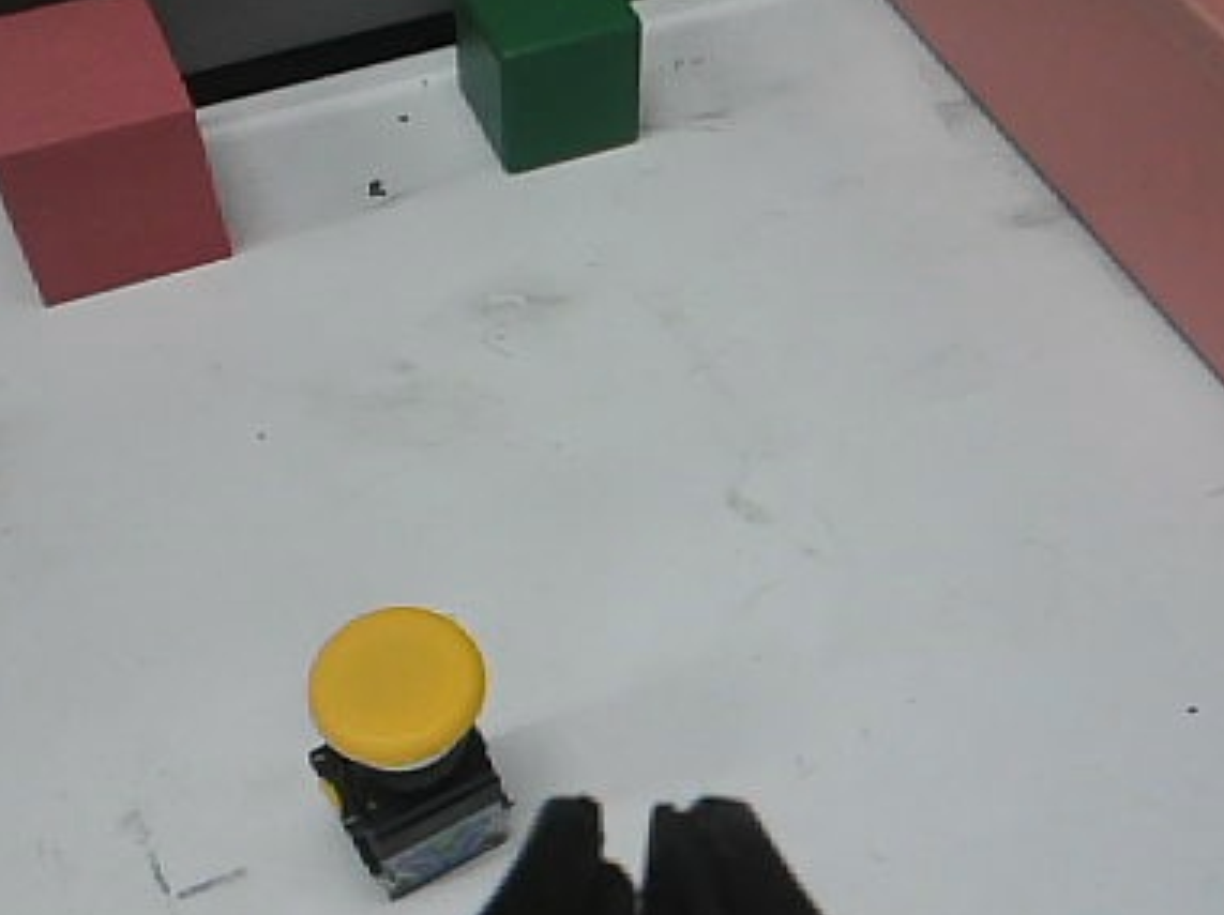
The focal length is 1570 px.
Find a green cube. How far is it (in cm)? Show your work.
Location: (547, 24)
Edges: (461, 75), (639, 31)
Size in the image = √((639 − 461)² + (75 − 31)²) = 183 px
Real size ≈ 6.3 cm
Distance from the camera = focal length × real size ÷ size in the image = 1570 × 6.3 ÷ 183 = 54.0 cm
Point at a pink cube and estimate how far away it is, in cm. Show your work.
Location: (75, 94)
Edges: (51, 8), (128, 283)
Size in the image = √((128 − 51)² + (283 − 8)²) = 286 px
Real size ≈ 8.3 cm
Distance from the camera = focal length × real size ÷ size in the image = 1570 × 8.3 ÷ 286 = 45.6 cm
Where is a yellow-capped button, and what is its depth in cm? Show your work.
Location: (396, 688)
Edges: (310, 688), (486, 688)
Size in the image = 486 − 310 = 176 px
Real size ≈ 3.7 cm
Distance from the camera = focal length × real size ÷ size in the image = 1570 × 3.7 ÷ 176 = 33.0 cm
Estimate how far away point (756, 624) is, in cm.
43.7
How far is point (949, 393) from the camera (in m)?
0.486
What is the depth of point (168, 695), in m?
0.417
